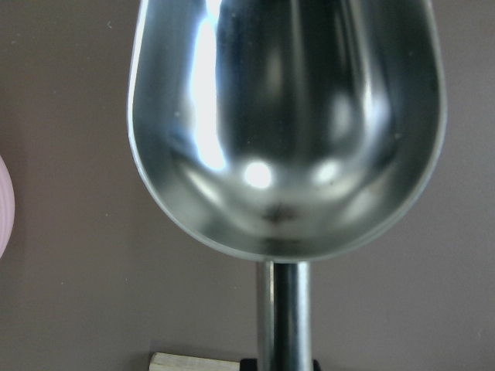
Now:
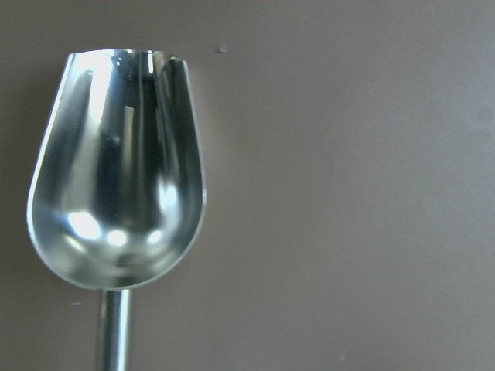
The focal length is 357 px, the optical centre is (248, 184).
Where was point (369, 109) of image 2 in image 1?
out of view
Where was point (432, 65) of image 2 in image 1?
out of view
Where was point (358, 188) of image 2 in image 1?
out of view
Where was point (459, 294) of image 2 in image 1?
out of view
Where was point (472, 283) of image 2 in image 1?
out of view
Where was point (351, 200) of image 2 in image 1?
out of view
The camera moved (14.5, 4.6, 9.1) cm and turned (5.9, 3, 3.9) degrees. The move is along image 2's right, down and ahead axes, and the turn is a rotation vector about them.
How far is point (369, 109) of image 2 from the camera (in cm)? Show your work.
Same point in image 1: out of view, so can't triangulate
Depth by eye ≈ 24.3 cm
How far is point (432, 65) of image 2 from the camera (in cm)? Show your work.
Same point in image 1: out of view, so can't triangulate
Depth by eye ≈ 24.3 cm
